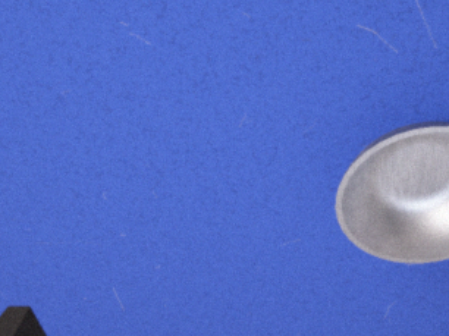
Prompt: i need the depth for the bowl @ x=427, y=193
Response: approximately 0.268m

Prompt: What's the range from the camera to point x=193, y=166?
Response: approximately 0.283m

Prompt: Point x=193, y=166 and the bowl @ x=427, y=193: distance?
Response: approximately 0.129m

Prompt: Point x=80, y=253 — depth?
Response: approximately 0.339m

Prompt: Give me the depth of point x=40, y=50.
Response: approximately 0.251m

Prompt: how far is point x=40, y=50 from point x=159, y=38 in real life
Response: approximately 0.056m

